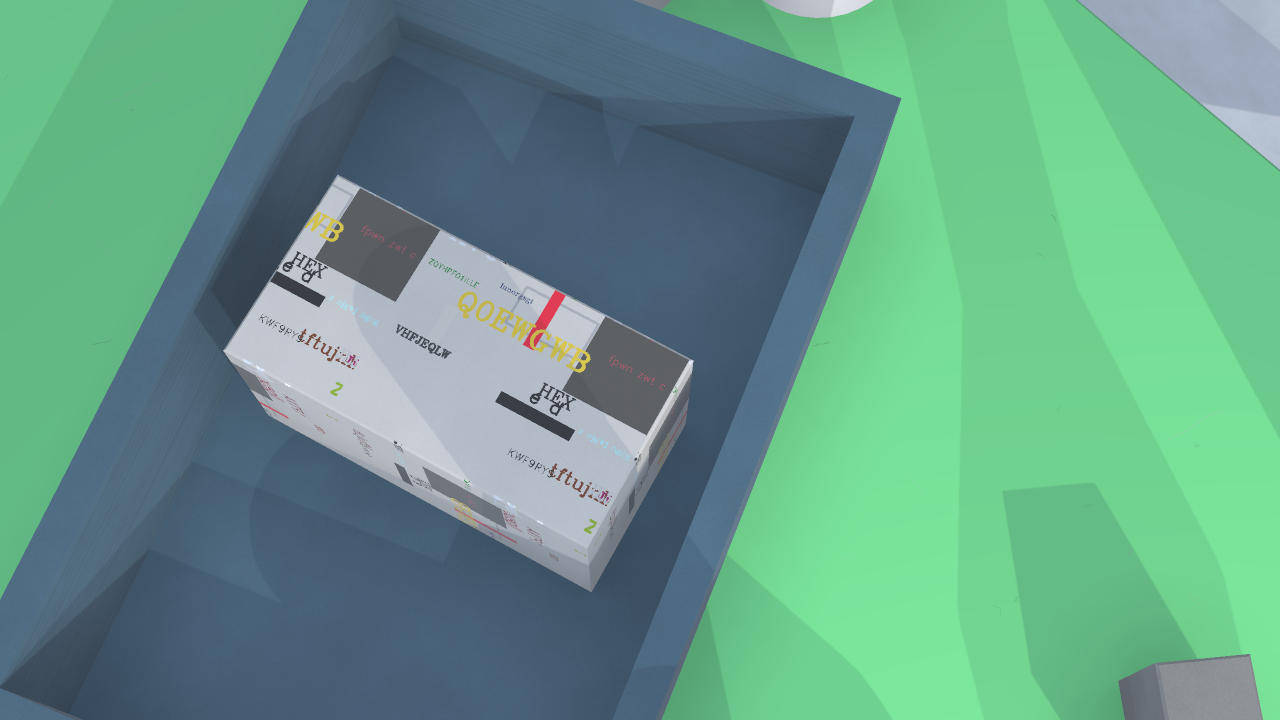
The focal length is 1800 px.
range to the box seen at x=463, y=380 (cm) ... 56.8
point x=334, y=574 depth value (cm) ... 62.7
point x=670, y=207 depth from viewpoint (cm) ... 67.0
